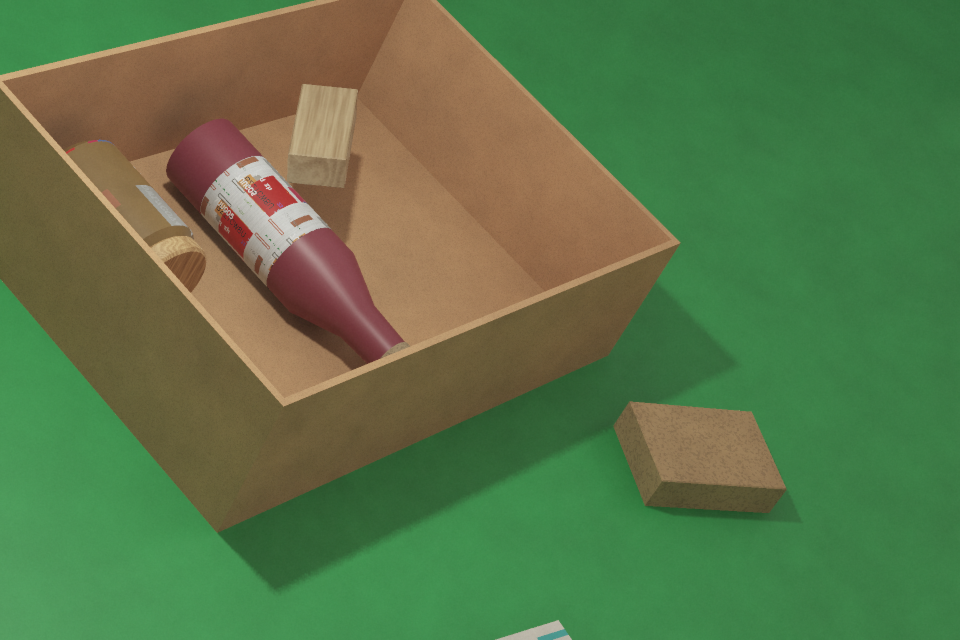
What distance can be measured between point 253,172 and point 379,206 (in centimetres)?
15.5

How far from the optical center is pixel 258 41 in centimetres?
164.2

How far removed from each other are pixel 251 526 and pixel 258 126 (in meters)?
0.397

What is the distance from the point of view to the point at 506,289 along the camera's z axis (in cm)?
171.5

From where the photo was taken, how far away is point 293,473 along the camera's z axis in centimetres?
144.6

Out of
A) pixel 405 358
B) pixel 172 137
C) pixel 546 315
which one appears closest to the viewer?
pixel 405 358

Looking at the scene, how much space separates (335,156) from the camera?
5.252ft

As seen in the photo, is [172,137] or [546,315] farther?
[172,137]

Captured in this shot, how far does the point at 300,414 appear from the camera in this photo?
4.537 ft

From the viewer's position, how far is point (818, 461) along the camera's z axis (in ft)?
5.673

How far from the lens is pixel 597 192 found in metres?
1.672

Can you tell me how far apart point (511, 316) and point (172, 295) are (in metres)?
0.238

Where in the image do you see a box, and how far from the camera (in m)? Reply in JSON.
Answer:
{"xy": [698, 458], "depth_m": 1.627}

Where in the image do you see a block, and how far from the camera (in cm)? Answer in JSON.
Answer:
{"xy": [322, 136], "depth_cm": 161.7}

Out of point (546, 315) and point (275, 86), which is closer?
point (546, 315)

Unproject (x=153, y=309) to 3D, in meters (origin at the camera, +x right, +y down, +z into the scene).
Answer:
(-0.201, -0.006, 1.412)

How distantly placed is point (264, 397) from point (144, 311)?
0.355 ft

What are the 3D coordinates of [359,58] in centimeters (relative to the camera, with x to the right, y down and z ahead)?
(-9.3, -20.1, 176.5)

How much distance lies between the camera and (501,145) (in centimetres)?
172.2
